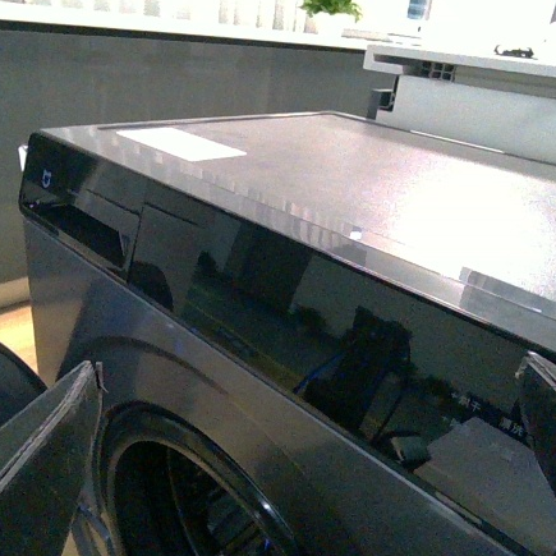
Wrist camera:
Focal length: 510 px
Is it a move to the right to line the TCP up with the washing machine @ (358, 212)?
yes
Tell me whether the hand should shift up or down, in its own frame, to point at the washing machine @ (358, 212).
down
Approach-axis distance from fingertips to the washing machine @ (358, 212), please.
about 10.4 inches
